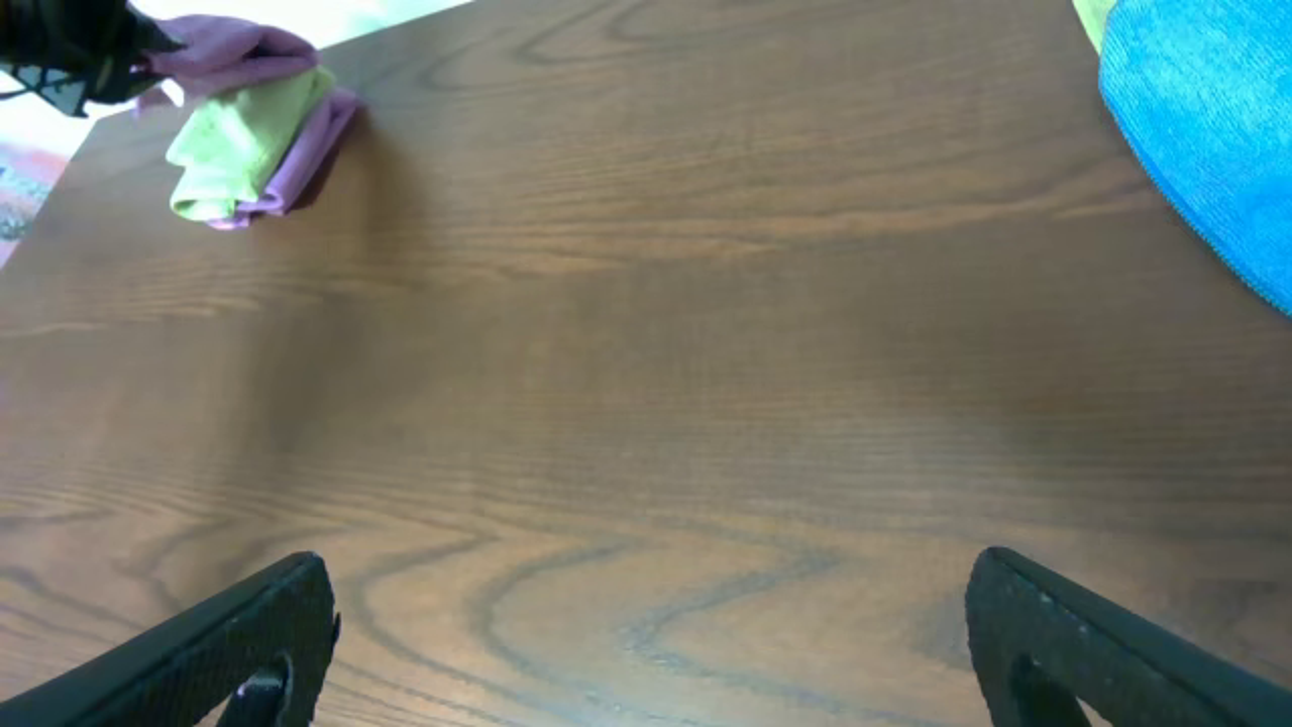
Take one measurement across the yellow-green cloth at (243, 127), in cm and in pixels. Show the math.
True size ≈ 15.1 cm
Opposite edges: (185, 216), (275, 79)
Size in the image = √((275 − 185)² + (216 − 79)²) = 164 px
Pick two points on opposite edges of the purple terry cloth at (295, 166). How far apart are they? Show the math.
True size ≈ 16.8 cm
Opposite edges: (239, 227), (357, 99)
Size in the image = √((357 − 239)² + (227 − 99)²) = 174 px
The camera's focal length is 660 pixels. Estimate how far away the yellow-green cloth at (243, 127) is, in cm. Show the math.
Distance from the camera = focal length × true size ÷ size in the image = 660 × 15.1 ÷ 164 = 60.8 cm
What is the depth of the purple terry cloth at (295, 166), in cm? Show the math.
Distance from the camera = focal length × true size ÷ size in the image = 660 × 16.8 ÷ 174 = 63.7 cm
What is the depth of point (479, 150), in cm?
54.4
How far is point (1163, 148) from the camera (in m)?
0.328
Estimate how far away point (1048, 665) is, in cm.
7.3
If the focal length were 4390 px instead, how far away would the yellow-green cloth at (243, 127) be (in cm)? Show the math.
Distance from the camera = focal length × true size ÷ size in the image = 4390 × 15.1 ÷ 164 = 404.2 cm
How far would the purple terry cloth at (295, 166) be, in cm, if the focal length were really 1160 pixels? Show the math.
Distance from the camera = focal length × true size ÷ size in the image = 1160 × 16.8 ÷ 174 = 112.0 cm
